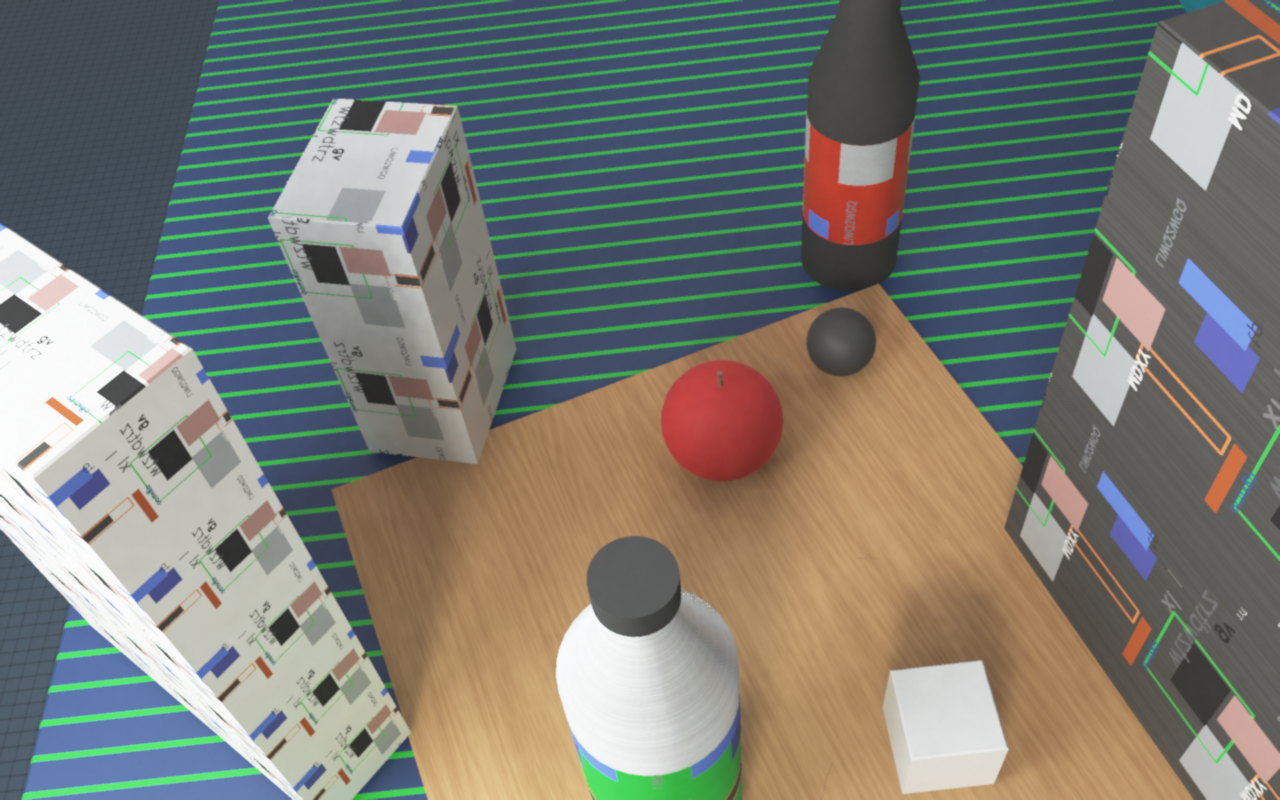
Which is closer to where the photo was taken from, the spot at (256,133) or the box seen at (400,275)?
The box seen at (400,275).
Which of the bottle seen at (651,682) and the block seen at (943,727) is at the front, depth-wise?
The bottle.
In this photo, does the spot at (67,768) lie less than 45 inches from the point the shot was taken from? (Y/N)
Y.
Quick one: depth of the spot at (959,180)?
About 31.1 inches.
